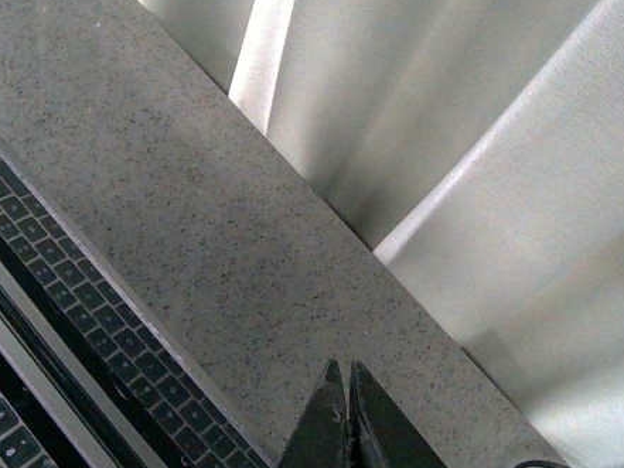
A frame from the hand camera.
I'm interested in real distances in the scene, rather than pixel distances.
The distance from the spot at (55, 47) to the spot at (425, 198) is 0.299 metres.
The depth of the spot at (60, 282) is 0.321 metres.
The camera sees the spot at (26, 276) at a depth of 0.317 metres.
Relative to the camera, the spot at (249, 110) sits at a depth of 0.438 metres.
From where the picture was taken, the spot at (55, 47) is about 0.423 metres away.
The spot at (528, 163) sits 0.282 metres from the camera.
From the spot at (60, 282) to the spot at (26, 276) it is 0.019 metres.
